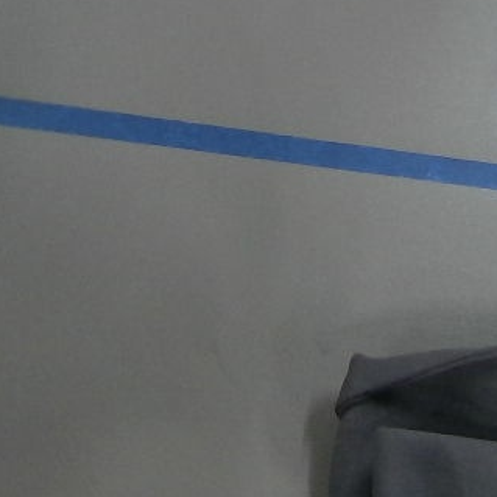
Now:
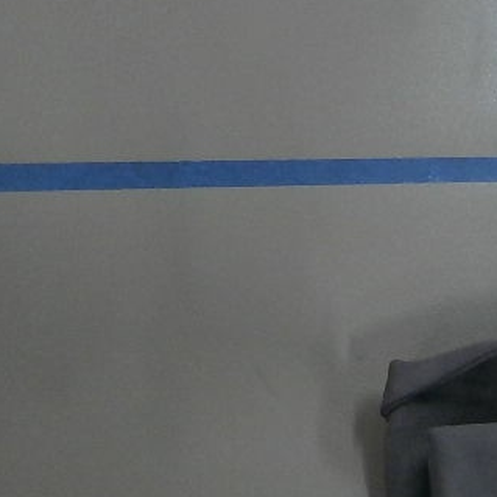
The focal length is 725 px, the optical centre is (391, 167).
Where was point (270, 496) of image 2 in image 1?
[203, 481]
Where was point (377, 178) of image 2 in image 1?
[373, 167]
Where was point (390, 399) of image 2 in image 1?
[346, 395]
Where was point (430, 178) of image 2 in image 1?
[429, 176]
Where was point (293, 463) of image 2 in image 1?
[234, 450]
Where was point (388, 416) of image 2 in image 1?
[342, 415]
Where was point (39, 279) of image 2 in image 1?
[6, 216]
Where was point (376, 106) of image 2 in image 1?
[384, 95]
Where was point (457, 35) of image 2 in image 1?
[479, 36]
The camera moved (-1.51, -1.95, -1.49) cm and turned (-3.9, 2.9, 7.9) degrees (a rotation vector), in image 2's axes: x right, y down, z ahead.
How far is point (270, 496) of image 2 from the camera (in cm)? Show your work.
In image 1: (203, 481)
Lens distortion: small
With the camera's turn undone = (203, 481) rotated by (3.9, -2.9, -7.9) degrees = (210, 452)
Disparity in x = 210 - 270 = -60 px
Pixels from centre = 210 - 391 = -181 px
Depth = (focal length * move right - pixels from centre * move ahead) / disparity = (725 * (-1.51) - (-181) * (-1.49)) / (-60) = (-1094.75 - 269.69) / (-60) = -1364.44 / (-60) = 22.7 cm
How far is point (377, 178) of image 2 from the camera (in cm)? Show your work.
In image 1: (373, 167)
Lens distortion: small
With the camera's turn undone = (373, 167) rotated by (3.9, -2.9, -7.9) degrees = (333, 123)
Disparity in y = 123 - 178 = -55 px
Pixels from centre = 123 - 167 = -44 px
Depth = (focal length * move down - pixels from centre * move ahead) / disparity = (725 * (-1.95) - (-44) * (-1.49)) / (-55) = (-1413.75 - 65.56) / (-55) = -1479.31 / (-55) = 26.9 cm
